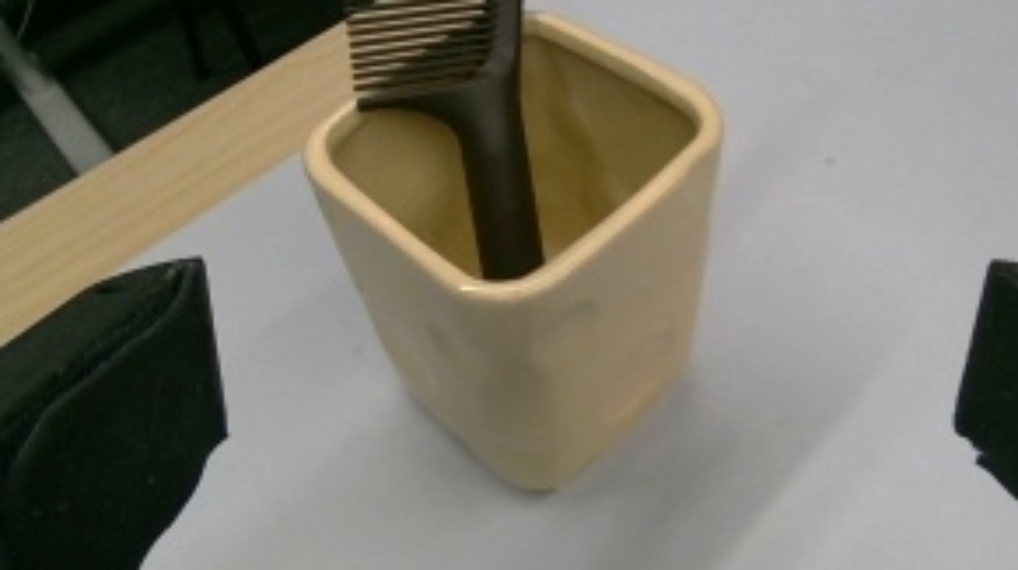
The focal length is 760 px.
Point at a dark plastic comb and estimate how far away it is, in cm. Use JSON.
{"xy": [449, 29], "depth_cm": 19.1}
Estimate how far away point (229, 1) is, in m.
1.05
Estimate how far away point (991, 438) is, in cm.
8.8
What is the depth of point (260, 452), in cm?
25.6
